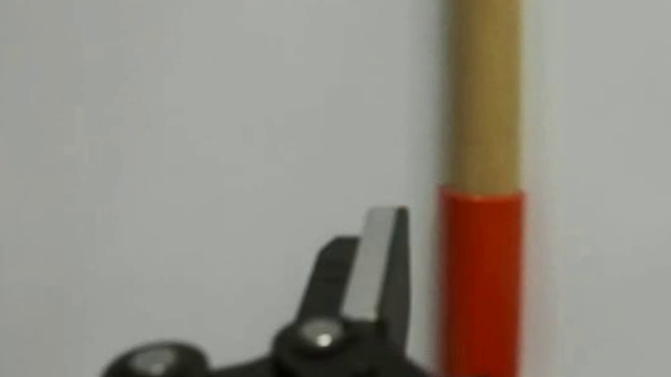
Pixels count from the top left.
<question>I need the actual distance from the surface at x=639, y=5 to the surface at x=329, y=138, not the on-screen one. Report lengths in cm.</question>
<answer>7.1 cm</answer>
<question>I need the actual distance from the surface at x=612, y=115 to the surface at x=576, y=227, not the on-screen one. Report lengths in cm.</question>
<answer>2.5 cm</answer>
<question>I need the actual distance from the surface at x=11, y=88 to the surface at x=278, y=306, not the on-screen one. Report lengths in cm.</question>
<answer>7.8 cm</answer>
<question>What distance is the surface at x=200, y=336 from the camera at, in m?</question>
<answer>0.218 m</answer>
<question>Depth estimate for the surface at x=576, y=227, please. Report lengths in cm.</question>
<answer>18.6 cm</answer>
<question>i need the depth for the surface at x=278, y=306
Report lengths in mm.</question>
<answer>211 mm</answer>
